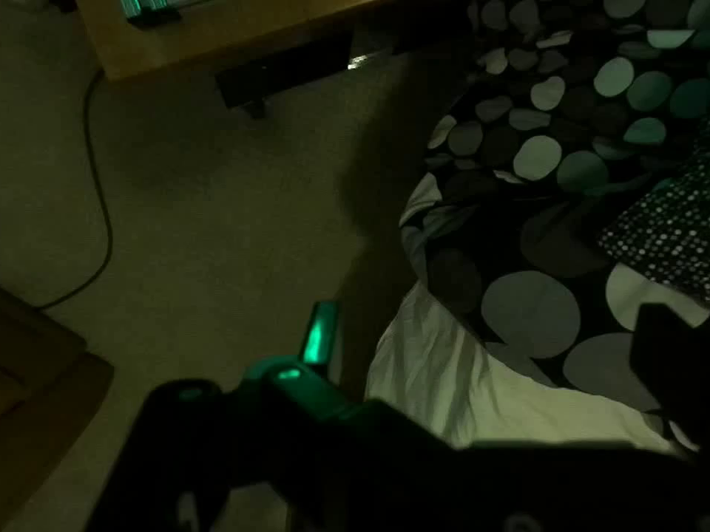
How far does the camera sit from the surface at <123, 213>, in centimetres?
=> 124 centimetres
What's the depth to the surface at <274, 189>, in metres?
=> 1.25 metres
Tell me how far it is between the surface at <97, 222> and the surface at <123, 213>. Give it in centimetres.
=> 6 centimetres
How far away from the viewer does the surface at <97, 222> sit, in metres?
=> 1.25 metres
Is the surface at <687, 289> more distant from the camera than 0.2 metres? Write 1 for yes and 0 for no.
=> 1
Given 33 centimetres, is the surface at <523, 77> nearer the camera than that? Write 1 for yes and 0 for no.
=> 0
